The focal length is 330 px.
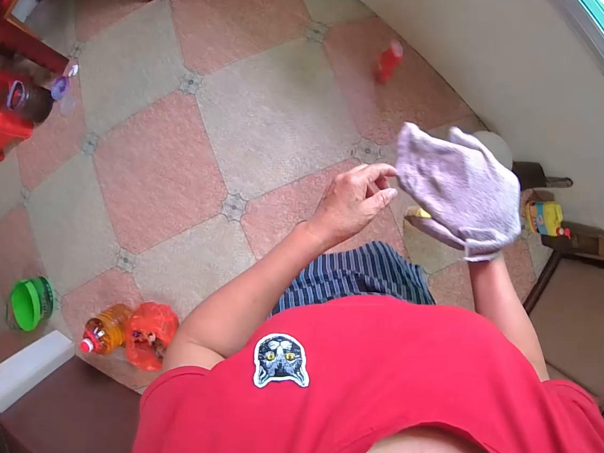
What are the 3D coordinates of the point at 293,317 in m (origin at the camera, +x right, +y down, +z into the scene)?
(-0.009, 0.077, 0.274)

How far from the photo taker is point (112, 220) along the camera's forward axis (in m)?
1.336

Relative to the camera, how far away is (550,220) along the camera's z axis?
109.7cm

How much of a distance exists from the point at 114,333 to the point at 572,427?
1436 millimetres

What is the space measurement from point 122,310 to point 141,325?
210 millimetres

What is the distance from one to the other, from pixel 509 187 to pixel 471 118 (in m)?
1.024

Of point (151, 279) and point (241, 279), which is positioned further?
point (151, 279)

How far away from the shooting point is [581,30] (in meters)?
0.491

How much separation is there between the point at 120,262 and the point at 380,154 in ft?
4.137

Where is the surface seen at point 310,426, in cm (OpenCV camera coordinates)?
(0.0, 11.9, 17.2)

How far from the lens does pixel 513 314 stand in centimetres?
36.7

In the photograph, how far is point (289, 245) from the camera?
37.3 centimetres

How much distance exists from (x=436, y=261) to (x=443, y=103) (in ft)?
2.252

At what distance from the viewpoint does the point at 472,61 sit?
986mm

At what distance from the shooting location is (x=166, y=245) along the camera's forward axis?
1.332m

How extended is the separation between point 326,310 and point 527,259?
1.459 metres

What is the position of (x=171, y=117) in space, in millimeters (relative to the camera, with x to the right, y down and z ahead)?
(-573, -457, 1286)

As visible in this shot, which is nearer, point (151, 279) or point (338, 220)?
point (338, 220)

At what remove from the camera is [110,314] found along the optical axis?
1191 millimetres

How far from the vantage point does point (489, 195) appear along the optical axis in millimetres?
441
